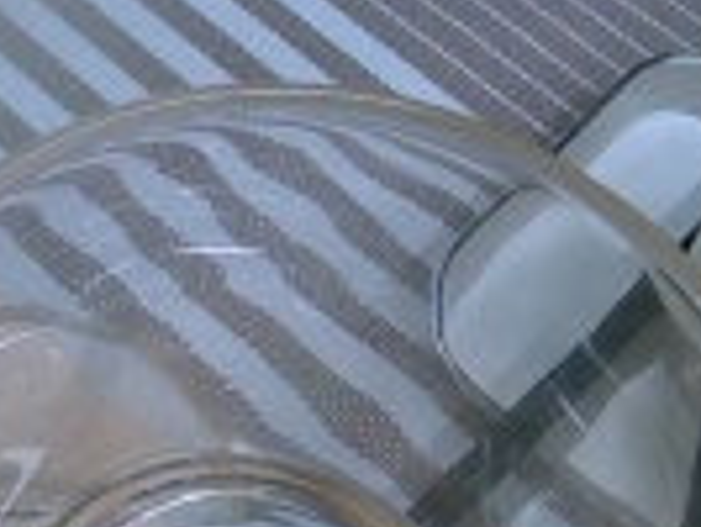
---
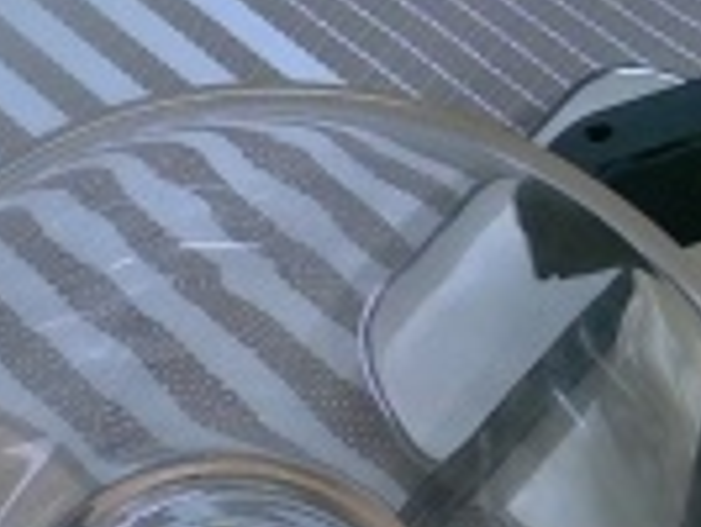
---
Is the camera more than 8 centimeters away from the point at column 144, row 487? yes
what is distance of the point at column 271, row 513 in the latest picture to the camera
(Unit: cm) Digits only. 11.9
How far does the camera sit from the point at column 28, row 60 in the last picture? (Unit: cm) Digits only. 31.7
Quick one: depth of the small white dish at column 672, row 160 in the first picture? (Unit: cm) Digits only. 36.1
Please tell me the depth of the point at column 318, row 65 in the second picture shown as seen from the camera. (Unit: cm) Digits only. 34.1
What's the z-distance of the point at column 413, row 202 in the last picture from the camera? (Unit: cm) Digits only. 9.2
